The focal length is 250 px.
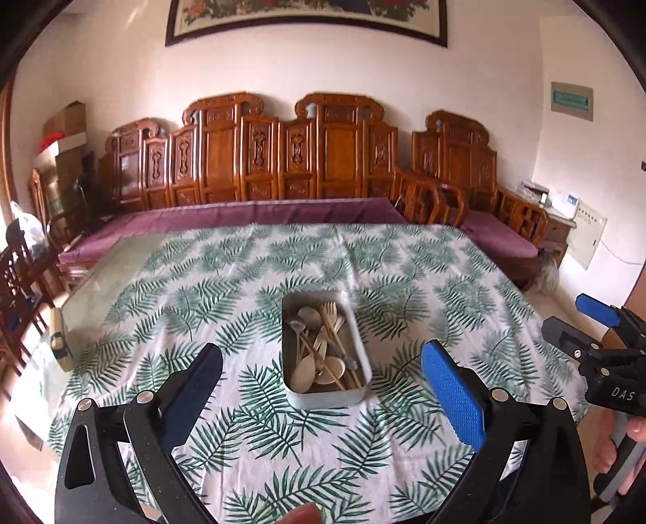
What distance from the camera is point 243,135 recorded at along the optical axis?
1227mm

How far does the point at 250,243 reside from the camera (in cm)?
71.6

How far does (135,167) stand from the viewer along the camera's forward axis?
120.7 cm

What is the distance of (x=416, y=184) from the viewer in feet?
3.518

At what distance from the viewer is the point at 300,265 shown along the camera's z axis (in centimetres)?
62.8

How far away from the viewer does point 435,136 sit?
128.6 centimetres

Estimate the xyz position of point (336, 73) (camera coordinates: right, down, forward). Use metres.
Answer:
(0.082, -1.180, 1.107)

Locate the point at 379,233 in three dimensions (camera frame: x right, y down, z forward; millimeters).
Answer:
(187, -133, 793)

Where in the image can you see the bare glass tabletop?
(109, 265)

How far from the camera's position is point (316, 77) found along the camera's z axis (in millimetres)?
1118

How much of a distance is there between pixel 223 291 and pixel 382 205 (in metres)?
1.058

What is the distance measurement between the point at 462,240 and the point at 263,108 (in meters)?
1.261

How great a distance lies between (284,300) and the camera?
0.448 m

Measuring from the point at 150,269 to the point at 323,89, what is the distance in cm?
130.9

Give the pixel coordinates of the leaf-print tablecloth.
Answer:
[202,290]

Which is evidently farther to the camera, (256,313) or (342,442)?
(256,313)

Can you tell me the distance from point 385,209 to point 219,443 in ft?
4.155

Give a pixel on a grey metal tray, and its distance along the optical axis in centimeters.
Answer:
[359, 393], 31.1 centimeters

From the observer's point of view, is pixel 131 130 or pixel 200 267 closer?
pixel 200 267

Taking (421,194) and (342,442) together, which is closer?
(342,442)
